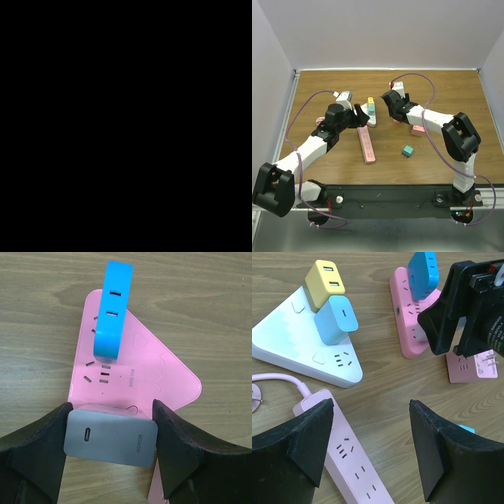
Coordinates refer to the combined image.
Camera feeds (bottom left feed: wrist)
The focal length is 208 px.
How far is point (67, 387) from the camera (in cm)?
20.8
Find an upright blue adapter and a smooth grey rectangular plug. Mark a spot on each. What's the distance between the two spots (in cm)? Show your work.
Upright blue adapter: pixel (114, 309), depth: about 12.5 cm
Smooth grey rectangular plug: pixel (111, 441), depth: about 12.5 cm
Gap in the image plane: about 7.9 cm
Depth gap = 12.5 - 12.5 = 0.0 cm
Distance = sqrt(gap in the image plane^2 + depth gap^2) = sqrt(7.9^2 + 0.0^2) = 7.9 cm
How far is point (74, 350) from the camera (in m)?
0.210
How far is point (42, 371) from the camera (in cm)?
20.3
